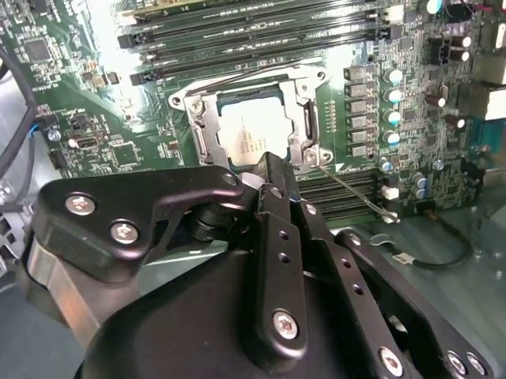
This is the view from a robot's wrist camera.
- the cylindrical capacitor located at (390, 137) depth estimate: 21.3 cm
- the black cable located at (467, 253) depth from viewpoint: 20.3 cm
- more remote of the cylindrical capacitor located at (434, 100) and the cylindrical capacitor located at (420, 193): the cylindrical capacitor located at (420, 193)
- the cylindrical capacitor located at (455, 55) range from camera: 18.9 cm
